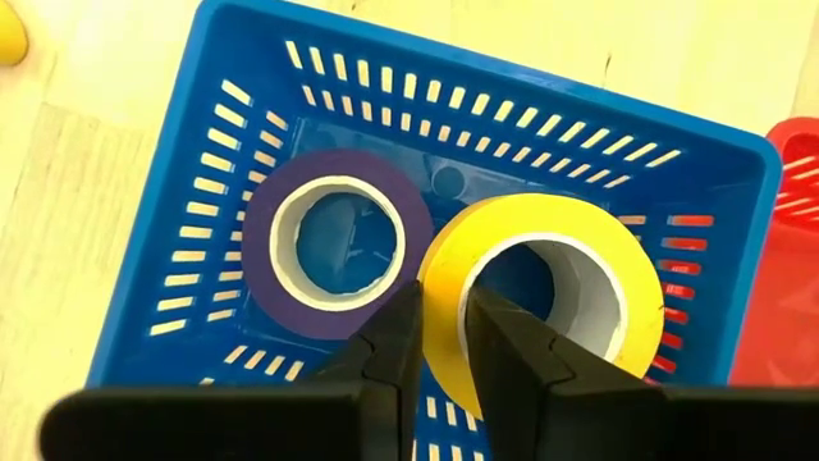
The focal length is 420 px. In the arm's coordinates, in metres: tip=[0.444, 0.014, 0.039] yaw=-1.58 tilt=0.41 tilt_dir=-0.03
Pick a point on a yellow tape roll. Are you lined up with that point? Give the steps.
Yellow tape roll: pixel (607, 306)
Where the gripper would land: (447, 301)
Offset right in the picture: about 0.043 m
Offset up in the picture: about -0.001 m
Picture right, in the arm's axes = (cos(yaw), sin(yaw)) = (cos(-1.58), sin(-1.58)) = (-0.009, -1.000)
Picture up, in the arm's axes = (-sin(yaw), cos(yaw)) = (1.000, -0.009)
Move = offset right * picture right + offset up * picture up = 0.043 * (-0.009, -1.000) + (-0.001) * (1.000, -0.009) = (-0.001, -0.043) m
Target = tip + move = (0.444, 0.014) + (-0.001, -0.043) = (0.443, -0.029) m
Length of the move = sqrt((-0.001)^2 + (-0.043)^2) = 0.043 m
Lined up (within 0.02 m)? 0.043 >= 0.02, so no
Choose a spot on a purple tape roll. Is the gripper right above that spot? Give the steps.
Purple tape roll: pixel (320, 314)
Where the gripper would land: (447, 301)
Offset right in the picture: about -0.038 m
Offset up in the picture: about -0.006 m
Picture right, in the arm's axes = (cos(yaw), sin(yaw)) = (cos(-1.58), sin(-1.58)) = (-0.009, -1.000)
Picture up, in the arm's axes = (-sin(yaw), cos(yaw)) = (1.000, -0.009)
Move = offset right * picture right + offset up * picture up = -0.038 * (-0.009, -1.000) + (-0.006) * (1.000, -0.009) = (-0.006, 0.038) m
Target = tip + move = (0.444, 0.014) + (-0.006, 0.038) = (0.438, 0.052) m
Length of the move = sqrt((-0.006)^2 + 0.038^2) = 0.038 m
Lined up (within 0.02 m)? 0.038 >= 0.02, so no
